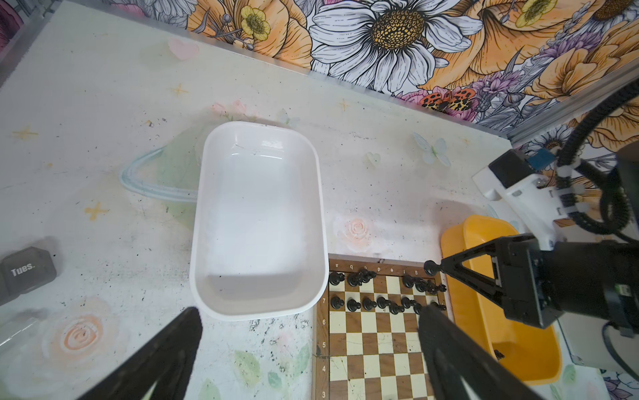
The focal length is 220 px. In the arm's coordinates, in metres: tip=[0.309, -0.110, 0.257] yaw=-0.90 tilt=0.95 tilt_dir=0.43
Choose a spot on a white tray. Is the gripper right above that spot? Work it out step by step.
White tray: pixel (259, 221)
Going straight down, the gripper lands at: (257, 314)
Error right in the image ≈ -0.002 m
Error up in the image ≈ 0.119 m
Image right, in the arm's axes = (cos(yaw), sin(yaw)) = (cos(-0.90), sin(-0.90)) = (0.622, -0.783)
Image up, in the arm's axes = (-sin(yaw), cos(yaw)) = (0.783, 0.622)
Move = error right × image right + error up × image up = -0.002 × (0.622, -0.783) + 0.119 × (0.783, 0.622) = (0.092, 0.076) m
Goal = tip + move = (0.309, -0.110) + (0.092, 0.076) = (0.401, -0.034) m
Length of the move = √(0.092² + 0.076²) = 0.119 m
Lined up (within 0.02 m)? 0.119 ≥ 0.02, so no
